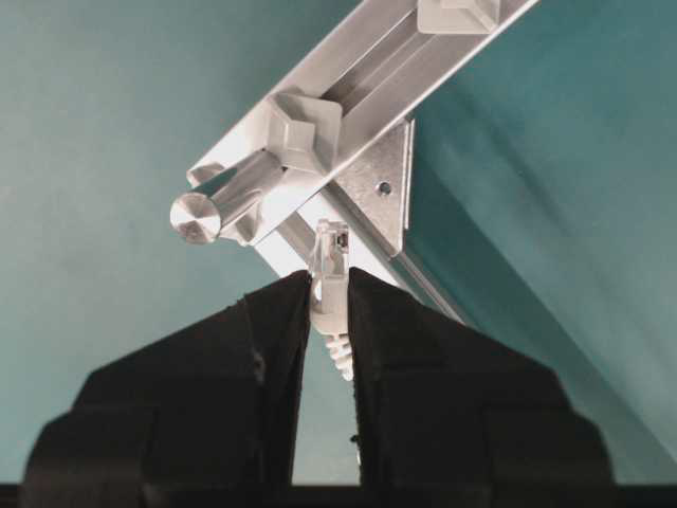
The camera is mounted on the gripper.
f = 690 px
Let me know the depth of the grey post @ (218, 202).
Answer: Close to 14.7 cm.
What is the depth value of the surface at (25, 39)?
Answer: It's 24.5 cm away.
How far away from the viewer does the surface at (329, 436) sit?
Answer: I'd say 25.9 cm.
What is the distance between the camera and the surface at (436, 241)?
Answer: 22.3 cm from the camera.
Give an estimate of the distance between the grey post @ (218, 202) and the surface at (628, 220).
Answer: Roughly 12.6 cm.
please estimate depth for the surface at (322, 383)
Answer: The camera is 25.3 cm from the surface at (322, 383).
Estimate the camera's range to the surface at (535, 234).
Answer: Its depth is about 21.4 cm.
